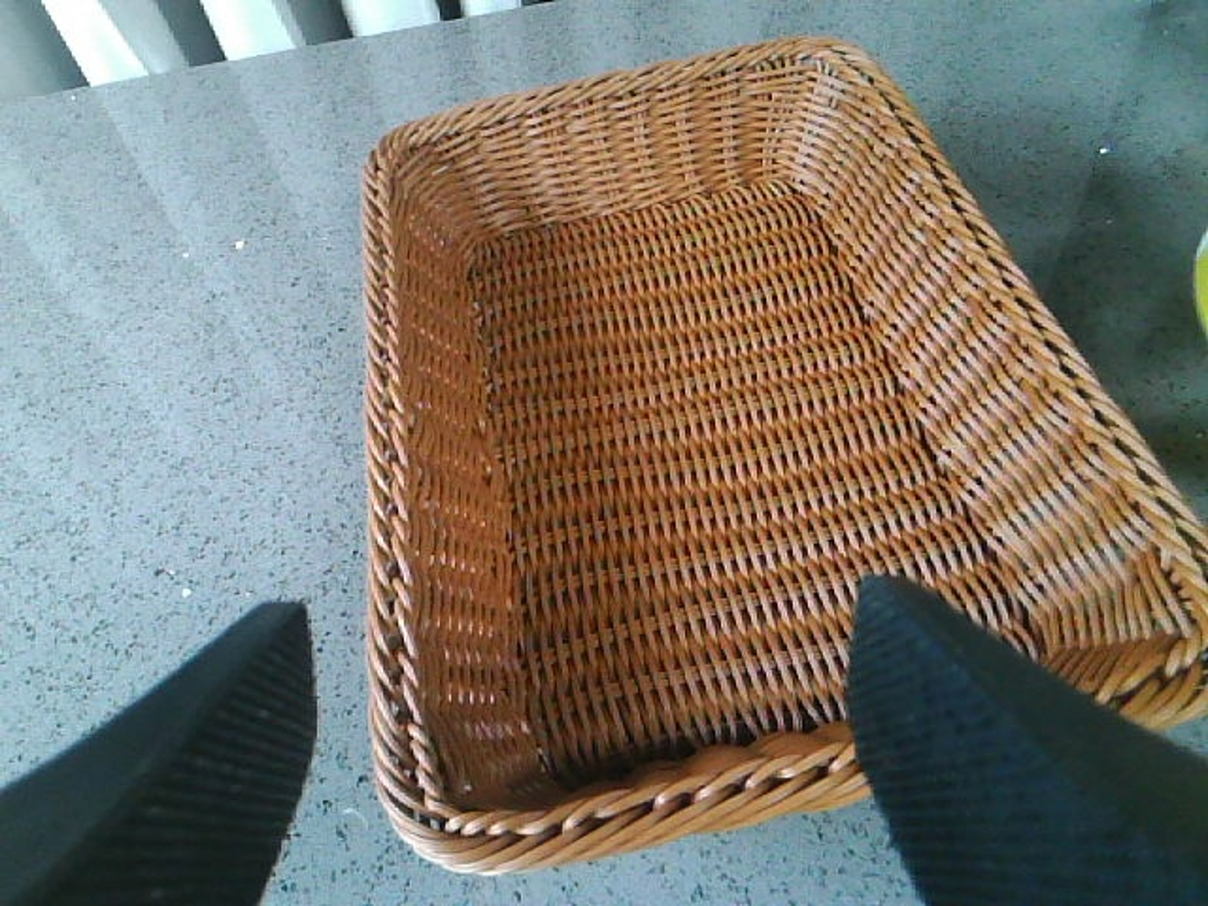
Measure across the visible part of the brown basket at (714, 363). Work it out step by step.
True size ≈ 23.5 cm
Edge pixels: (370, 514), (1083, 364)
Size in the image = √((1083 - 370)² + (514 - 364)²) = 729 px
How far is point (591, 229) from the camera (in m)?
0.451
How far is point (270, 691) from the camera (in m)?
0.094
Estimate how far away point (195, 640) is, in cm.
35.1
